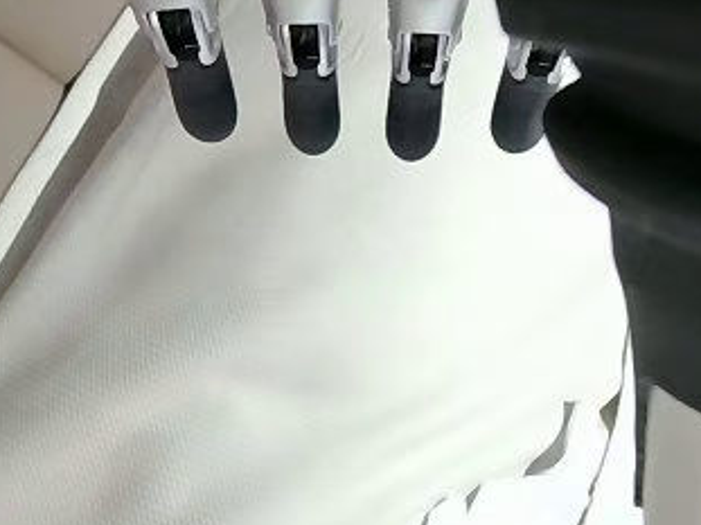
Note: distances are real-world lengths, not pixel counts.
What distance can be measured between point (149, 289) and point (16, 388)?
84 millimetres

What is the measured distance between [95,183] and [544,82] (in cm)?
33.3

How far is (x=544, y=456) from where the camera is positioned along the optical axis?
21.20 inches

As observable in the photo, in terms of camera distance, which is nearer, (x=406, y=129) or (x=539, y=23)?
(x=539, y=23)

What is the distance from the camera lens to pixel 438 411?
0.445 metres

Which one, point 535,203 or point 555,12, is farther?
point 535,203

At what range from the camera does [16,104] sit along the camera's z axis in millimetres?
447

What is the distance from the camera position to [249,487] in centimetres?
36.9

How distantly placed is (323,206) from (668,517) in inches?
13.08

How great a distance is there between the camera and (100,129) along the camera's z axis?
1.479 feet

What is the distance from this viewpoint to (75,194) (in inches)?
16.90

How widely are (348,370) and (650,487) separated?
1.054ft

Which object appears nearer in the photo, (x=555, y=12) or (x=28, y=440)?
(x=555, y=12)

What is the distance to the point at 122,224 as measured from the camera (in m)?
0.408

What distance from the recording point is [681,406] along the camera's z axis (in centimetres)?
7.3

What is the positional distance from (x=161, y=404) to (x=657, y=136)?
337 millimetres

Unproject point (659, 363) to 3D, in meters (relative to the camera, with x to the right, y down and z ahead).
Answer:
(0.032, 0.011, 0.073)

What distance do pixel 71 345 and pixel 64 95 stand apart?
17.8 centimetres

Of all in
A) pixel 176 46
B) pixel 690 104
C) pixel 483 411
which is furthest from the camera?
pixel 483 411

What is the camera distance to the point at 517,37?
7.0cm

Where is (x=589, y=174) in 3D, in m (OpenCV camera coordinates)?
(0.023, -0.008, 0.068)

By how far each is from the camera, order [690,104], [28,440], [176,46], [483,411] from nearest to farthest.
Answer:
1. [690,104]
2. [176,46]
3. [28,440]
4. [483,411]

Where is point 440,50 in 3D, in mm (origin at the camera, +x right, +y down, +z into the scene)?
(21, -47, 162)
